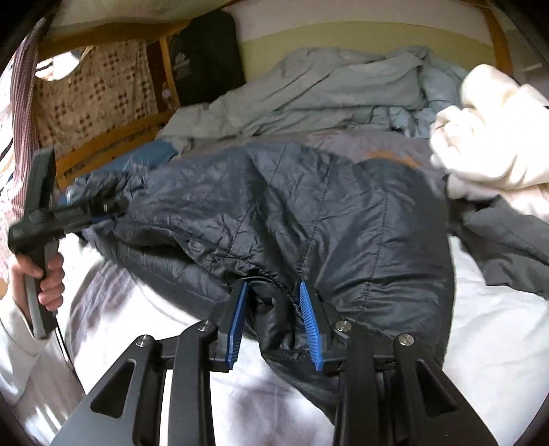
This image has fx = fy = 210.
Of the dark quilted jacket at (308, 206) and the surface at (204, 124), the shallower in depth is the dark quilted jacket at (308, 206).
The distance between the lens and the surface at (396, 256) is 120 millimeters.
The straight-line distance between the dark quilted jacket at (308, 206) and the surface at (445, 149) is 167 millimeters.
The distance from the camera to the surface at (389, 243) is 126 millimeters.
